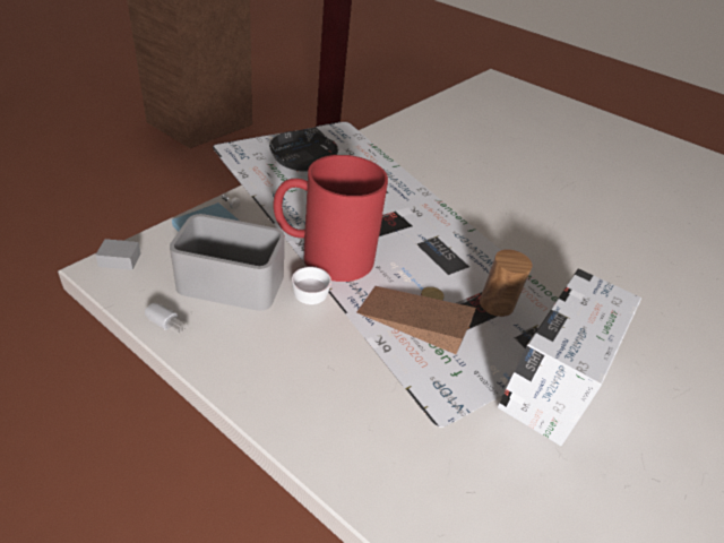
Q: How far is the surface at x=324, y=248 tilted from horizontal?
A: 90 degrees
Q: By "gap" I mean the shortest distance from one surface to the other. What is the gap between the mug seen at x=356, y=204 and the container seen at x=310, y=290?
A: 0.6 centimeters
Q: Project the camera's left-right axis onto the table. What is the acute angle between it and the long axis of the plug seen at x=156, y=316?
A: 31 degrees
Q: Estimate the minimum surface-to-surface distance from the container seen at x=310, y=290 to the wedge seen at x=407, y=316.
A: 3.7 centimeters
